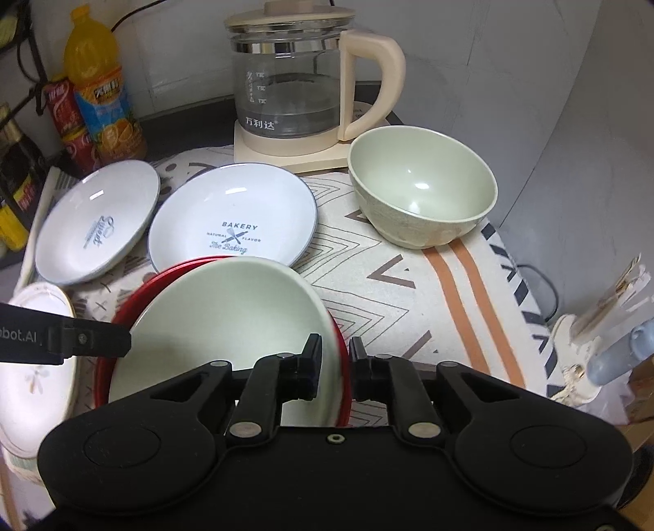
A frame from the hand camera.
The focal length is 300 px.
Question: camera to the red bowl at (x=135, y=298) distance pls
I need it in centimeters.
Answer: The depth is 17 centimeters.

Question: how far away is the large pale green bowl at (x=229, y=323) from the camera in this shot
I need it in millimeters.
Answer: I'd say 190 millimeters.

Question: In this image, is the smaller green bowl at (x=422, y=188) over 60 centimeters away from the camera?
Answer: nope

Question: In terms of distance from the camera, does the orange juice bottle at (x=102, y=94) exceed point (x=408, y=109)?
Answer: nope

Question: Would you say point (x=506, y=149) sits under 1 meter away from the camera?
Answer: yep

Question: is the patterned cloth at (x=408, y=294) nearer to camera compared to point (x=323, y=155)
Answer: yep

